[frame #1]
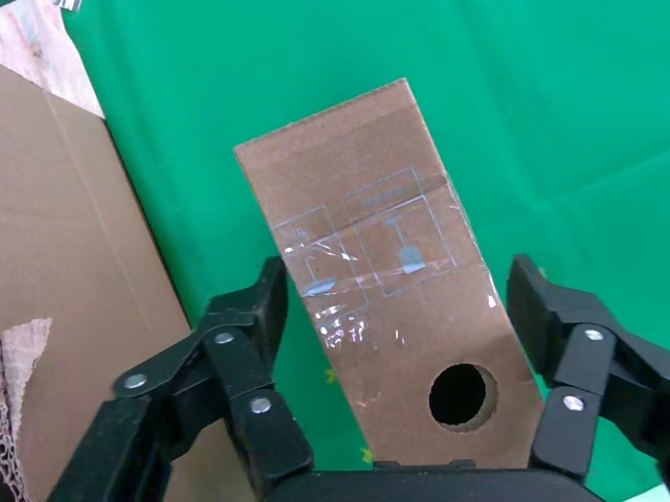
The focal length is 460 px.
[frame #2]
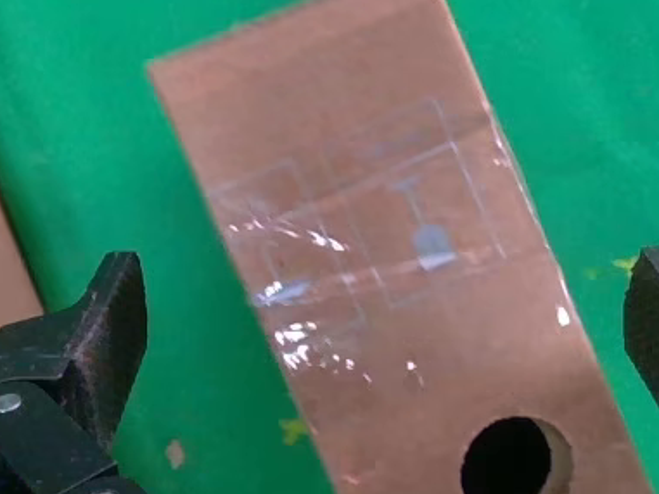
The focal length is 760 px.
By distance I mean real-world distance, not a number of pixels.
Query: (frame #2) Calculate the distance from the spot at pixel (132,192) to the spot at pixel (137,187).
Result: 3 mm.
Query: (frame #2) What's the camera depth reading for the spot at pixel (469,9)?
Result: 296 mm.
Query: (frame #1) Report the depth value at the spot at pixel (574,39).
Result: 286 mm.
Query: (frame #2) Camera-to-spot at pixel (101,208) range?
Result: 299 mm.
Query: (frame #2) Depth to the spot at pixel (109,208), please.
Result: 299 mm.
